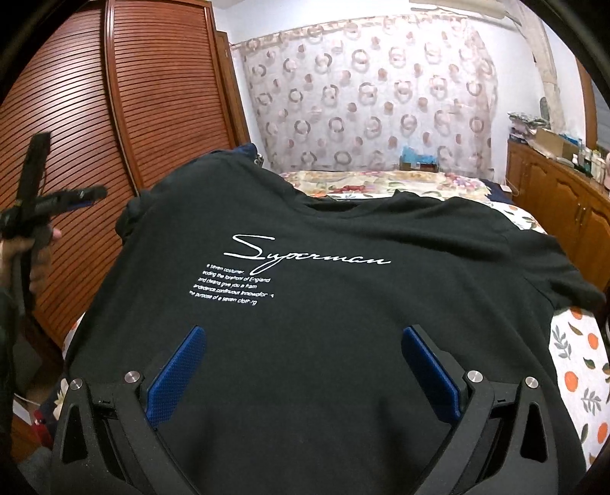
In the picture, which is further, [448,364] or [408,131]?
[408,131]

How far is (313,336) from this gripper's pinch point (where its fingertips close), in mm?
43

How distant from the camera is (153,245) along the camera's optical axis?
0.293 metres

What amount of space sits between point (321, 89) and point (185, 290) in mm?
2053

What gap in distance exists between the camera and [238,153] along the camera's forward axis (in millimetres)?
421

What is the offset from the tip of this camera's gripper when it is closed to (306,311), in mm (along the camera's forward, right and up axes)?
(60, 2, -3)

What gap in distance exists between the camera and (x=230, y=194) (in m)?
0.365

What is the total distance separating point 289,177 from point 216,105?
63.9 centimetres

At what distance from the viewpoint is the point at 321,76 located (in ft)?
5.075

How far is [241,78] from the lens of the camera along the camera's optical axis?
5.625 ft

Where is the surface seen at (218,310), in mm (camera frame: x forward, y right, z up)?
(207, -78, -44)

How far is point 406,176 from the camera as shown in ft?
3.784

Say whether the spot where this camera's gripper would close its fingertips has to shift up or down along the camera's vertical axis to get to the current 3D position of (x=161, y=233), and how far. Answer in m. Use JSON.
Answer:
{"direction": "up", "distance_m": 0.079}

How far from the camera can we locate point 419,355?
0.297ft

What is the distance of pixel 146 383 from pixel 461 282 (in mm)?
219

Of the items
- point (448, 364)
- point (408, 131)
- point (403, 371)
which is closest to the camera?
point (448, 364)

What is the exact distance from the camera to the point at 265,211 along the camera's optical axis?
13.90 inches

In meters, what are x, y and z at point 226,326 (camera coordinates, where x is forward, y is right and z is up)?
(0.189, -0.064, -0.054)

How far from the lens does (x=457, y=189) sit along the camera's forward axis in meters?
0.940

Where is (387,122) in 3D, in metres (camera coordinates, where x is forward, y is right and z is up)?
(1.606, 0.686, 1.138)

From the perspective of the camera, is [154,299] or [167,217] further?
[167,217]

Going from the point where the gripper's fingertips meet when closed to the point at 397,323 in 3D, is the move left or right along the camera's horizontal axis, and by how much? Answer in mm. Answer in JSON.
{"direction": "right", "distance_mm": 67}

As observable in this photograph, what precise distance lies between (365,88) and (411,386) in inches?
81.38

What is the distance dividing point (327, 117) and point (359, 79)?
1.482 ft

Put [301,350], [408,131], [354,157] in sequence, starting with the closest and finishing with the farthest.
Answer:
[301,350], [408,131], [354,157]

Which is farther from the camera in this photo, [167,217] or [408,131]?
[408,131]

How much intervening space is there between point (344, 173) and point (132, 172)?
111.6cm
